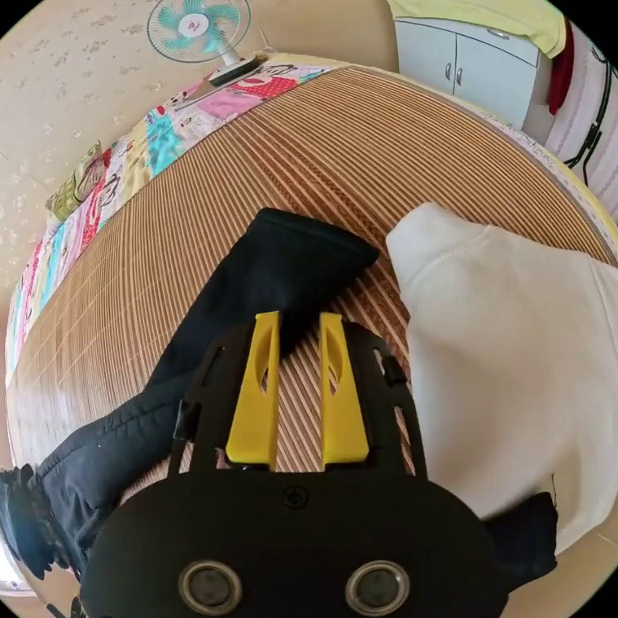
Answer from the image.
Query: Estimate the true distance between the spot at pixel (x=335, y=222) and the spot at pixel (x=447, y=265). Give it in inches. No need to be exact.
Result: About 6 in, straight-line.
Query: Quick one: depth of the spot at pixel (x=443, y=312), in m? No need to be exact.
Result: Approximately 0.13 m.
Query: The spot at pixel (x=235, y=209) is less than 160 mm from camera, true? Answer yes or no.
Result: No
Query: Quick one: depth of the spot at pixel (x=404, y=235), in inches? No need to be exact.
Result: I'd estimate 6 in.
